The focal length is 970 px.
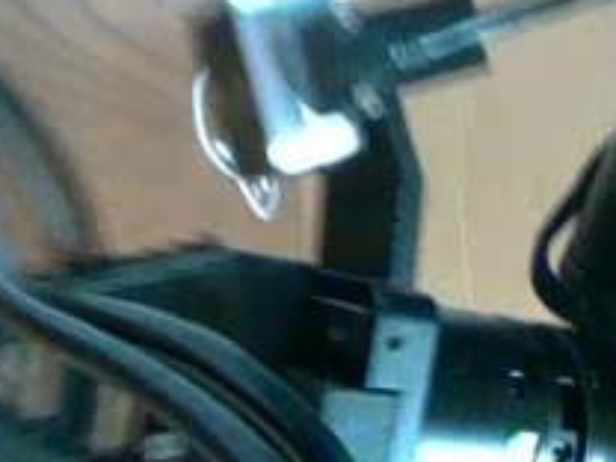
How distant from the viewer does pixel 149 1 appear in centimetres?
74.6

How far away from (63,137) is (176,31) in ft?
0.64

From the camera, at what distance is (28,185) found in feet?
1.89

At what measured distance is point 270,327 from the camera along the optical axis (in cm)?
20.3

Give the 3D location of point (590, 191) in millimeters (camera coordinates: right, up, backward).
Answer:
(69, 10, -230)

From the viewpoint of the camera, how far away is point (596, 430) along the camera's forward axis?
22.0 cm

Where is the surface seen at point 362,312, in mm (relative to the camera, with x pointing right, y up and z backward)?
(11, -16, -188)

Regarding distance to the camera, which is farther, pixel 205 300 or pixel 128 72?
pixel 128 72

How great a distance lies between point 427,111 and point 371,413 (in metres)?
0.79

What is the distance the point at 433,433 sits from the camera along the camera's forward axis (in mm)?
206

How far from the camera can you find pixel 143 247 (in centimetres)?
69.6

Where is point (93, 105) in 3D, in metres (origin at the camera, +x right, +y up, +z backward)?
(-0.140, 0.082, -0.653)

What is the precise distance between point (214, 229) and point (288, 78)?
1.999 feet

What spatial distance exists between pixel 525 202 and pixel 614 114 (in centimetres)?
11.7

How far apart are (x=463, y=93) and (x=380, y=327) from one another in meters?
0.79

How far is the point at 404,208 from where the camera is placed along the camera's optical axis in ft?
0.75

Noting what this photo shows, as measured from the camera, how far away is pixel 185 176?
30.20 inches

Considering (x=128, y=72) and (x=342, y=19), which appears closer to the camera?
(x=342, y=19)

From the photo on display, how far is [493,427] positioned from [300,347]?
0.156 ft

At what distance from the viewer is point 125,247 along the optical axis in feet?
2.21
